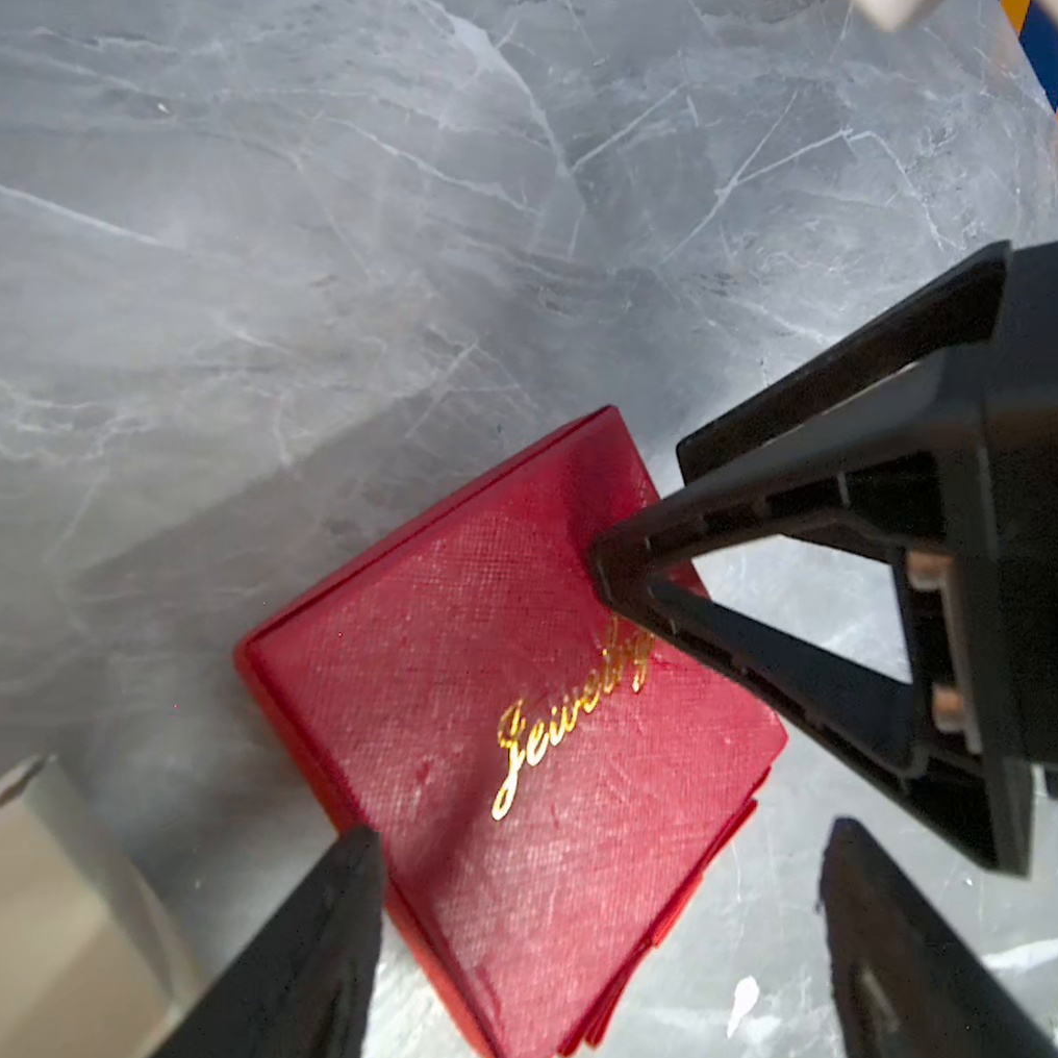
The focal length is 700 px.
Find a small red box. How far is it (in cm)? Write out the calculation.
Location: (550, 762)
Edge pixels: (415, 520), (667, 927)
Size in the image = √((667 - 415)² + (927 - 520)²) = 479 px
True size ≈ 8.9 cm
Depth = focal length × true size / size in the image = 700 × 8.9 / 479 = 13.0 cm
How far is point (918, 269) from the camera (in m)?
0.313
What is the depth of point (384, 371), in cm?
17.2
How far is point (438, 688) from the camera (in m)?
0.123
